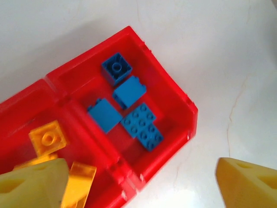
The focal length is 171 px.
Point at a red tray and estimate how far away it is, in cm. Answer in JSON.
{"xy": [173, 147], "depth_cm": 23.9}
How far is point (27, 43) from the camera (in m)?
0.259
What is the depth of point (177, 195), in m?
0.271
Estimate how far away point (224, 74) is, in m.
0.338
